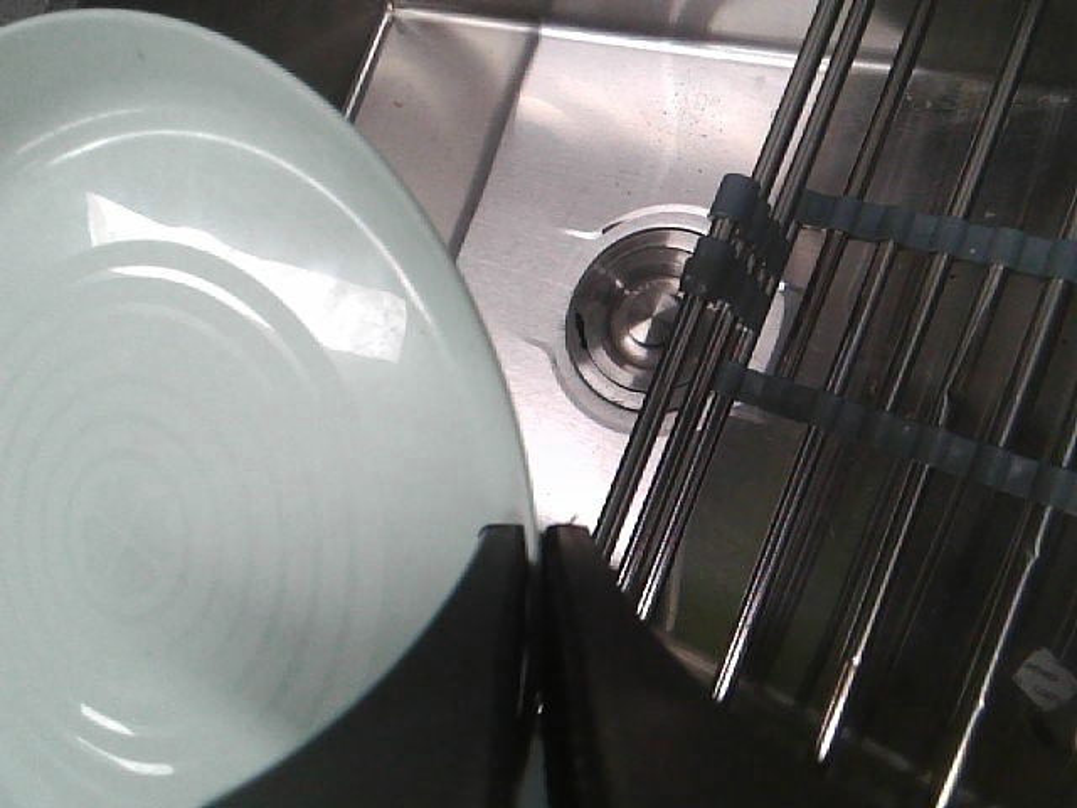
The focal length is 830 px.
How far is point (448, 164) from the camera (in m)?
0.572
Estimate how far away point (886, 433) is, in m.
0.297
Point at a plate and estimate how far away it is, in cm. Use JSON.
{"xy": [259, 441], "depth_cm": 13.8}
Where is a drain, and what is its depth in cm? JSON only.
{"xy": [623, 307], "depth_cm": 49.7}
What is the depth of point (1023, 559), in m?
0.299
